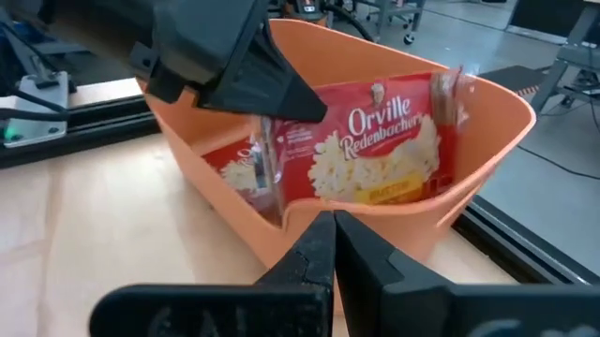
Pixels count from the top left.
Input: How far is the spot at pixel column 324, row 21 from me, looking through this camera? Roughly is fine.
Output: 265 centimetres
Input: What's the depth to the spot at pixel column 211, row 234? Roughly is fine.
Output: 24 centimetres
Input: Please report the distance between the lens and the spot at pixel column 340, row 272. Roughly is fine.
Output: 9 centimetres
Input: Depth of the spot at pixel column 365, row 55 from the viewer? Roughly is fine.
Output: 30 centimetres
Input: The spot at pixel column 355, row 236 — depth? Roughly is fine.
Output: 8 centimetres
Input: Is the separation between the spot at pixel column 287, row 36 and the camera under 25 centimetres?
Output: No
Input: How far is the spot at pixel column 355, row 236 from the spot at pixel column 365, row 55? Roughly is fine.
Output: 26 centimetres
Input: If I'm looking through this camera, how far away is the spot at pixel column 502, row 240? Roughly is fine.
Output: 23 centimetres
